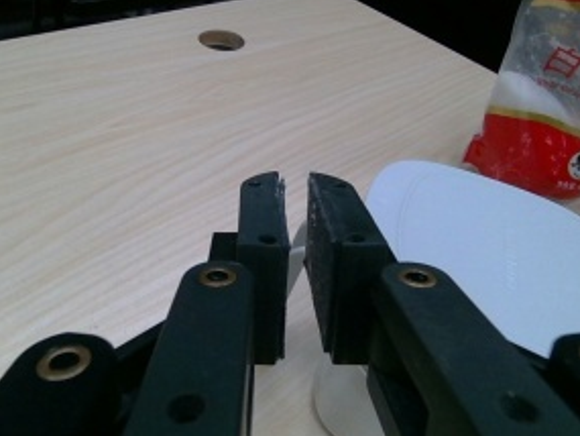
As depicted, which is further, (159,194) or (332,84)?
(332,84)

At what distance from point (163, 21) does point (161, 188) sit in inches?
10.44

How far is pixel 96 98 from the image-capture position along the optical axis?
1.166ft

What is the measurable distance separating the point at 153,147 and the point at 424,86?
296 millimetres

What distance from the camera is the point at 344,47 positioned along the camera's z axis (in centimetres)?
50.3

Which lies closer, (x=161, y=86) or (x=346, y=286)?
(x=346, y=286)

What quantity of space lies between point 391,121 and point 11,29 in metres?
1.680

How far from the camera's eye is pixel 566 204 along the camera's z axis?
369 millimetres

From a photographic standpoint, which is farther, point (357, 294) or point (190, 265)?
point (190, 265)

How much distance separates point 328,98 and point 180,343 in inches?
15.20

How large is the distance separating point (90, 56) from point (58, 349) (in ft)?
1.346

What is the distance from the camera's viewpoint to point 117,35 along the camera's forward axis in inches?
17.07

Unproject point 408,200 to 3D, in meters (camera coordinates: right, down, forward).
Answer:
(0.041, -0.006, 0.158)

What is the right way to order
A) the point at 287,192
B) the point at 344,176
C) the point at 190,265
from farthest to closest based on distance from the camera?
the point at 344,176, the point at 287,192, the point at 190,265

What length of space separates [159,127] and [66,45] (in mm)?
156

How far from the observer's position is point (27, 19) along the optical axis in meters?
1.599

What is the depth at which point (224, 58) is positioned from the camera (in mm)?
439

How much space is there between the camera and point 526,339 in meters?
0.110

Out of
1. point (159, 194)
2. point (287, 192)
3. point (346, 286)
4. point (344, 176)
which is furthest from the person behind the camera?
point (344, 176)

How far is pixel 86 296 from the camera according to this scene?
233mm

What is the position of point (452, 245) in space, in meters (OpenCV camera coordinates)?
(0.053, 0.009, 0.146)

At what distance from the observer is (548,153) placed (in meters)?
0.332

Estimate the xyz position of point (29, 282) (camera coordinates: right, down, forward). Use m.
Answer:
(-0.142, 0.035, 0.232)
